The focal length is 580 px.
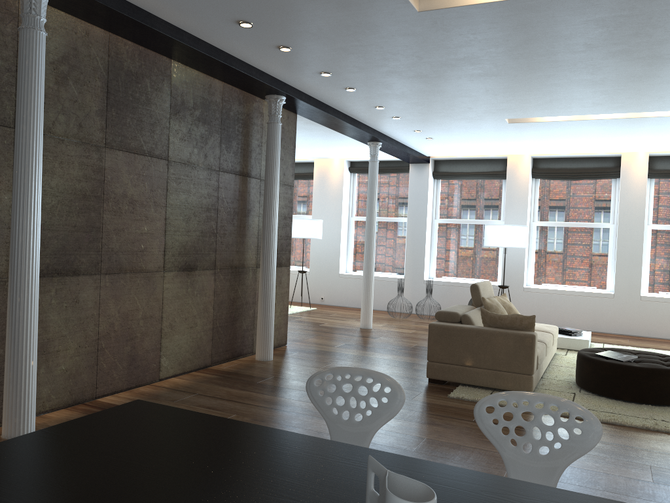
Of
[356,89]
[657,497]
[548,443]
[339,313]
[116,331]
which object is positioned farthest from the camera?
[339,313]

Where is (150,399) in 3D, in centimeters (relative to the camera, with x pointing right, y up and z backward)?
(-149, -120, -469)

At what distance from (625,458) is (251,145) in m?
4.59

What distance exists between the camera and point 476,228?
11000 millimetres

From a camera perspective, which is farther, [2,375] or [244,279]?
[244,279]

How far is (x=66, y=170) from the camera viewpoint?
4269 mm

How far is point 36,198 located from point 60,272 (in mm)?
740

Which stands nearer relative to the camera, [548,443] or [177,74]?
[548,443]

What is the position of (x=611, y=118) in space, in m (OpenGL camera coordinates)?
(3.40, 1.64, -7.13)

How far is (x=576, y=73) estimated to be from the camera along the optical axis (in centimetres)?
537

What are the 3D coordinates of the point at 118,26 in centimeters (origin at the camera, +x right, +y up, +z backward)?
(-164, 170, -439)

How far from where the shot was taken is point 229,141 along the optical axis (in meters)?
6.04

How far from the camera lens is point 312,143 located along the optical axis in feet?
32.7

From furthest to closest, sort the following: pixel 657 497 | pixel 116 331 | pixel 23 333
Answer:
pixel 116 331 → pixel 23 333 → pixel 657 497

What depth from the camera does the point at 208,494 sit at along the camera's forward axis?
1402 millimetres

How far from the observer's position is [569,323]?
32.7ft

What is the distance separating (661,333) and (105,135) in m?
8.85

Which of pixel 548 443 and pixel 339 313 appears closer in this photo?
pixel 548 443

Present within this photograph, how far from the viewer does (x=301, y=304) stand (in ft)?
38.9

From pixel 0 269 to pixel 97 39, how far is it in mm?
1895

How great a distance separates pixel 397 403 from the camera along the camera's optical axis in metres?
2.24

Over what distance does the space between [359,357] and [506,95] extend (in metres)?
3.35

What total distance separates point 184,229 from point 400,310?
655cm
